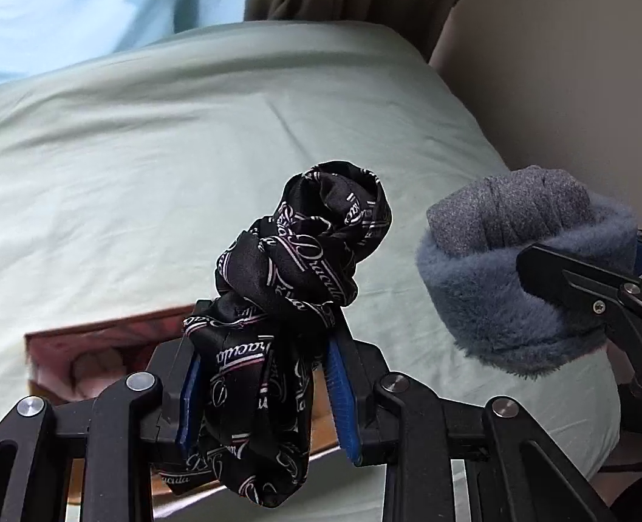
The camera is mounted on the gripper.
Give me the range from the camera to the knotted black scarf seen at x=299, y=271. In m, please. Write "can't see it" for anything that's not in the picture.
0.095 meters
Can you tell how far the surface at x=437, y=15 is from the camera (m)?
0.770 meters
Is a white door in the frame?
no
